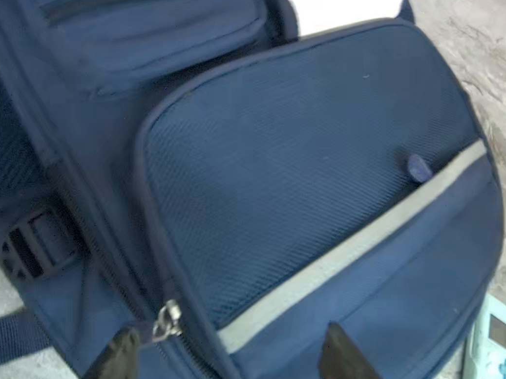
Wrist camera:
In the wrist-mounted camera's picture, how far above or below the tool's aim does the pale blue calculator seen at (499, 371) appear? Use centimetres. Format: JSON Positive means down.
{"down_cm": 23.1}
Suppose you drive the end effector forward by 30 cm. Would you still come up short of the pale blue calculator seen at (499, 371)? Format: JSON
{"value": false}
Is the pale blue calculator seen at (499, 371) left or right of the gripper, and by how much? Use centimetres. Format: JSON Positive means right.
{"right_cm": 26.6}
